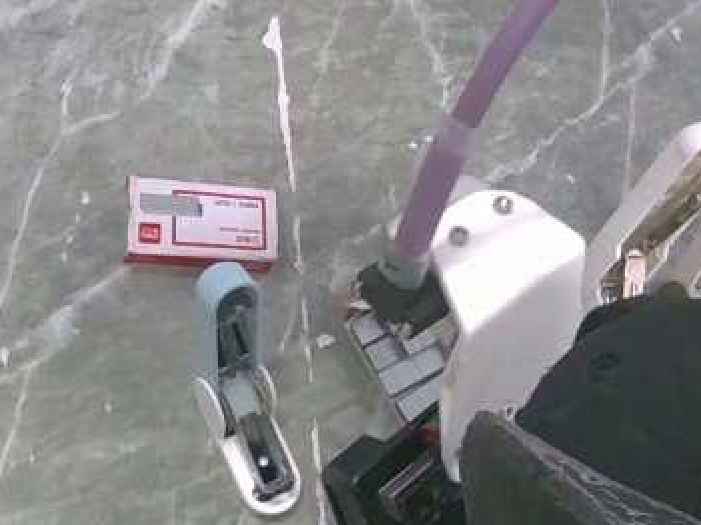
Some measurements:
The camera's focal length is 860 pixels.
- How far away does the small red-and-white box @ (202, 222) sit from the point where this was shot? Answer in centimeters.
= 38.7
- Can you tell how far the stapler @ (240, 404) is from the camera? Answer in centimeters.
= 36.3
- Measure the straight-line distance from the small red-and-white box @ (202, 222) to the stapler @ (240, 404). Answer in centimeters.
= 8.5
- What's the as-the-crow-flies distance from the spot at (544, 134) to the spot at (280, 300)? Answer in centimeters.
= 18.9
